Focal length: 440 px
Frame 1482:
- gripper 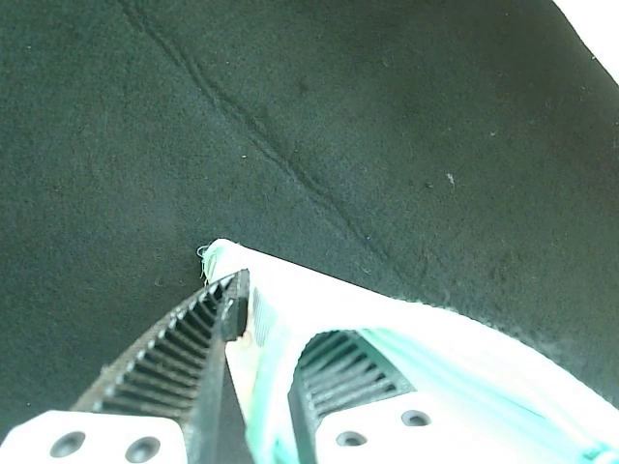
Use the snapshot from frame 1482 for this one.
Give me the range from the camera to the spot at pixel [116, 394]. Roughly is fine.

9 cm.

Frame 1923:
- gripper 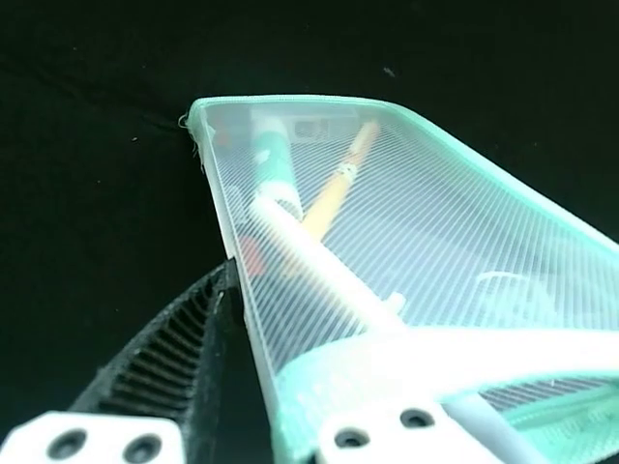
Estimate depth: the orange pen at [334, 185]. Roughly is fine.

I'd estimate 22 cm.

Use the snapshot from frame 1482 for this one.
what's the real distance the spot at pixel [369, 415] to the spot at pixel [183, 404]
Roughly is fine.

Around 4 cm, point to point.

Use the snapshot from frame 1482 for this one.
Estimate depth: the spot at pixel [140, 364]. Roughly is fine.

Maybe 9 cm.

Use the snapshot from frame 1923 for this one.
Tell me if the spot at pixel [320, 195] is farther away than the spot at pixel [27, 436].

yes

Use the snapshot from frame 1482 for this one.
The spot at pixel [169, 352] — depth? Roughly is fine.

Close to 10 cm.

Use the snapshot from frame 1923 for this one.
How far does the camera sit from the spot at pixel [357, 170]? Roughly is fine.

23 cm.

